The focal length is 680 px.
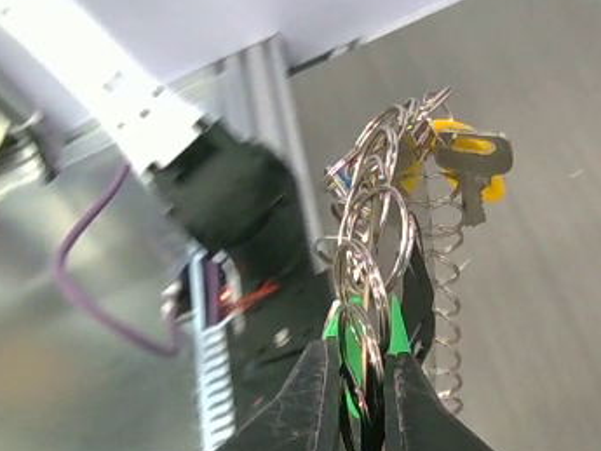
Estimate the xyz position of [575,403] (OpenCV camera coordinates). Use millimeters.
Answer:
(181, 117, 425)

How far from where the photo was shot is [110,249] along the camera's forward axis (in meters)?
0.708

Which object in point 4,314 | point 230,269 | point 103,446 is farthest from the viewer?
point 4,314

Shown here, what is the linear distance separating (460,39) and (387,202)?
0.570 m

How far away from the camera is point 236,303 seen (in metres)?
0.590

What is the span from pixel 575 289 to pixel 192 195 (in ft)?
0.919

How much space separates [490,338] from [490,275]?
5.3 cm

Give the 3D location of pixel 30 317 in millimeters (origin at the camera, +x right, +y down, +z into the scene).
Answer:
(-264, 92, 701)

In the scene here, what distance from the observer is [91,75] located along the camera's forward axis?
491 mm

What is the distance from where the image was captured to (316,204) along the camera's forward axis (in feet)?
2.060

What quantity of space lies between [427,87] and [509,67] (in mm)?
79

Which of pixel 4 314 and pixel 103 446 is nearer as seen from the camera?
pixel 103 446

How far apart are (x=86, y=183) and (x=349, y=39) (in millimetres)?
333

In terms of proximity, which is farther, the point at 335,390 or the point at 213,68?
the point at 213,68

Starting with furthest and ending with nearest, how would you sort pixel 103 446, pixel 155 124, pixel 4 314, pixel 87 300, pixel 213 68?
pixel 213 68
pixel 4 314
pixel 87 300
pixel 103 446
pixel 155 124

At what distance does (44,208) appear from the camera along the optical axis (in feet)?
2.617

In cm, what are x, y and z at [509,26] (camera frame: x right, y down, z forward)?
(20.2, -19.2, 65.4)

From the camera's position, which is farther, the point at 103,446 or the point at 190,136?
the point at 103,446

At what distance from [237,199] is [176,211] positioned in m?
0.043

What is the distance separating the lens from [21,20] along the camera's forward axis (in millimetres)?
488

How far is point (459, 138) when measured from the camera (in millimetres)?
180

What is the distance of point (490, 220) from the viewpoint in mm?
536

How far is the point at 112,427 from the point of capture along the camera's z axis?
57.7cm
